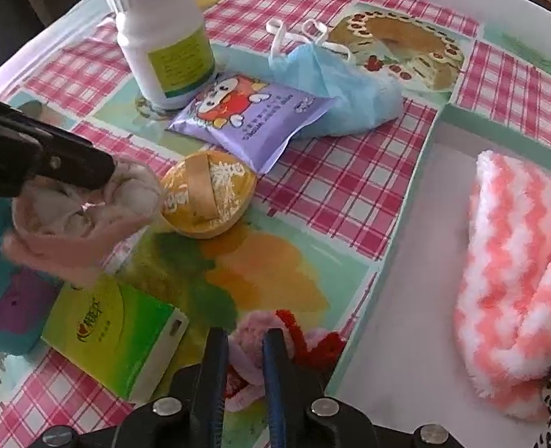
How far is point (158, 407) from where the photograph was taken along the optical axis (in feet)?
0.238

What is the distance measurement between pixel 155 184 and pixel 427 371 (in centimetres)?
14.9

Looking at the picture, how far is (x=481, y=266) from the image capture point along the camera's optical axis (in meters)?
0.132

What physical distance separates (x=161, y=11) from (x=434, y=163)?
0.181 m

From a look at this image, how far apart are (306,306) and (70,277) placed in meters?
0.103

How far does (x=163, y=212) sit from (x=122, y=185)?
28mm

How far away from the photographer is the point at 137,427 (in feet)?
0.211

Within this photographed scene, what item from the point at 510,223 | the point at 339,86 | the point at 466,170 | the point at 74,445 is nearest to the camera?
the point at 74,445

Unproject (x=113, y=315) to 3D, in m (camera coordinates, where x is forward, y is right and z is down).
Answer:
(0.142, -0.071, 0.040)

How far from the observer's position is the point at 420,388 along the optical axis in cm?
13.3

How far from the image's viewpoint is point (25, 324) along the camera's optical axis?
0.478ft

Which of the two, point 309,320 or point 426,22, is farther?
point 426,22

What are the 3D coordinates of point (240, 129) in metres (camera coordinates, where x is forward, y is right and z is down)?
(0.189, -0.018, -0.052)

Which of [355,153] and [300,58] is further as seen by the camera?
[300,58]

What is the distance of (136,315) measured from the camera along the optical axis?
14.2cm

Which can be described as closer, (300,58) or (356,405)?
(356,405)

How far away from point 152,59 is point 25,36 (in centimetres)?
60.4

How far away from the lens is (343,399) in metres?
0.135

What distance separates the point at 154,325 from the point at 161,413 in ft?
0.240

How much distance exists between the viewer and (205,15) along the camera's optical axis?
308 mm

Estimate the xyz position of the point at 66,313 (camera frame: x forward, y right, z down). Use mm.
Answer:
(146, -99, 42)

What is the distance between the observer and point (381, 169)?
196mm

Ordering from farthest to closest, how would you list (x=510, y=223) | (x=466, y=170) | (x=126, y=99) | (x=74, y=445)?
(x=126, y=99), (x=466, y=170), (x=510, y=223), (x=74, y=445)
